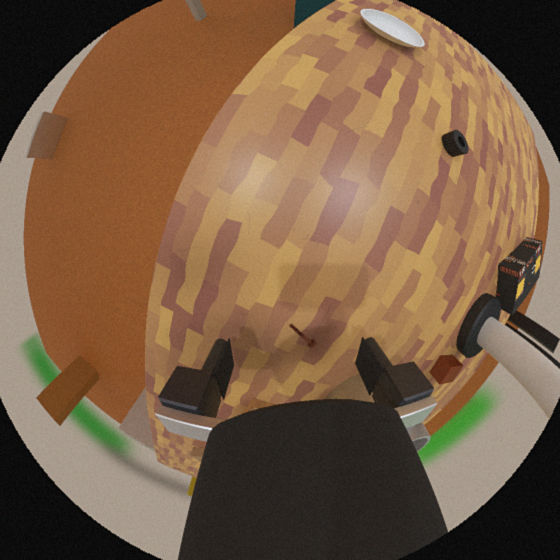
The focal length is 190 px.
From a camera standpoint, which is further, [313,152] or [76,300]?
[76,300]

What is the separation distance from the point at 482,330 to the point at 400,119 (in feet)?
0.810

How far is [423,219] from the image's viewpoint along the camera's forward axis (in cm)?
11.9

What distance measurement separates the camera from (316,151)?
108 mm

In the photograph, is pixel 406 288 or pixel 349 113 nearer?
pixel 349 113

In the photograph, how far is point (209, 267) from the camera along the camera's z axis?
13.3 cm

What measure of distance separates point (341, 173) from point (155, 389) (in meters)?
0.310

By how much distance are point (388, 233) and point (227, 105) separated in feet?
0.518

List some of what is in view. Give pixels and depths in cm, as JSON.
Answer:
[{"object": "gear", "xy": [448, 150], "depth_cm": 9.3}, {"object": "bolt", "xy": [303, 336], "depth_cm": 14.4}, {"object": "block", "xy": [446, 369], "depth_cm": 14.4}]

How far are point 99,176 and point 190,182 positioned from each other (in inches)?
69.48

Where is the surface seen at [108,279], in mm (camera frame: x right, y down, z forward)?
(-1432, -4, 1116)

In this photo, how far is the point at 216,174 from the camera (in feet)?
0.371

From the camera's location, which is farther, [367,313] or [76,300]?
[76,300]

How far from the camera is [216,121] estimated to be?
3.91 inches

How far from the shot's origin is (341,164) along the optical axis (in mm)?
110

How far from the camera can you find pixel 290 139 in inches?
4.14

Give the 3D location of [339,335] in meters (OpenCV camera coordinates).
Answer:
(0.050, 0.047, 0.150)

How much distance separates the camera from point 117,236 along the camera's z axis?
3.328 ft
